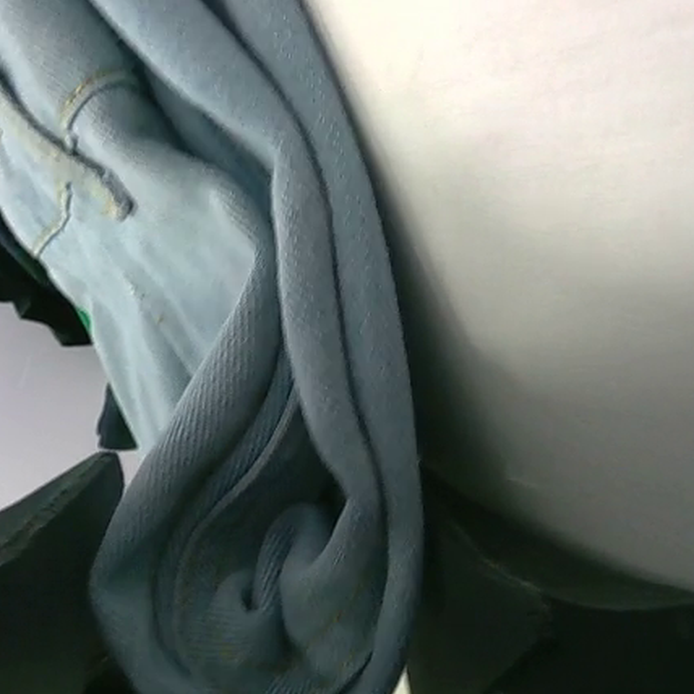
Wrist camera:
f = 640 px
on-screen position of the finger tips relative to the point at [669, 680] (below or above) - Above.
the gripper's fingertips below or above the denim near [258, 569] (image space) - Above.
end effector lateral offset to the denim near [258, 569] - Right: 4 mm.
